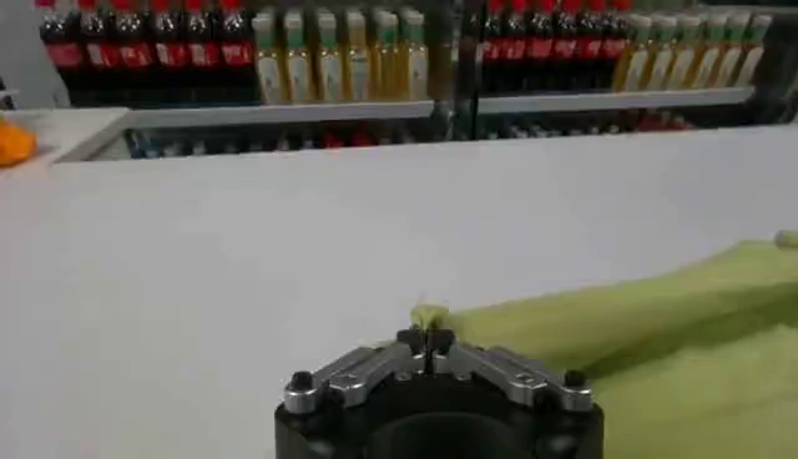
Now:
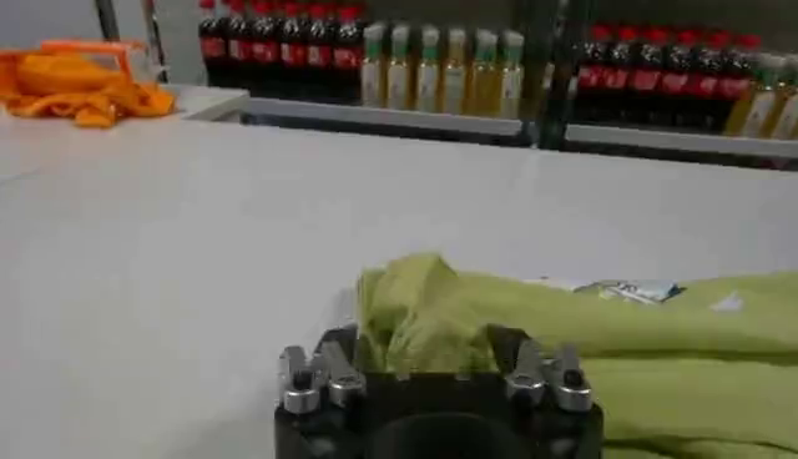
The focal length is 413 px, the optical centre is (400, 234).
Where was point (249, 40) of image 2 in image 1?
[114, 43]
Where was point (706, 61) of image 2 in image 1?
[590, 26]
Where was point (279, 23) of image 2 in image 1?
[147, 19]
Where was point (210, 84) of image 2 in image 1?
[72, 101]
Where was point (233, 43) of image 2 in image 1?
[93, 47]
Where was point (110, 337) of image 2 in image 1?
out of view
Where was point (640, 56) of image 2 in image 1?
[533, 26]
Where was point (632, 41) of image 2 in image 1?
[524, 10]
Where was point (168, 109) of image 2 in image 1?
[30, 151]
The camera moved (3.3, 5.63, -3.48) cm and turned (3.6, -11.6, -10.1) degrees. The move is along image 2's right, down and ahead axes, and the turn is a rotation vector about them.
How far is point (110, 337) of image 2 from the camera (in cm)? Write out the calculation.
In image 1: out of view, so can't triangulate
Depth by eye ~ 21.8 cm
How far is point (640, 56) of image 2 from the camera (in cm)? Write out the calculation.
In image 1: (533, 26)
Lens distortion: small
Without the rotation = (533, 26) rotated by (-3.6, 11.6, 10.1) degrees = (663, 74)
Parallax in x = 663 - 640 = 23 px
Pixels from centre = 663 - 400 = 263 px
Depth = (focal length * move right - pixels from centre * move ahead) / parallax = (413 * 3.3 - 263 * (-3.48)) / 23 = (1362.9 - (-915.24)) / 23 = 2278.14 / 23 = 99.0 cm
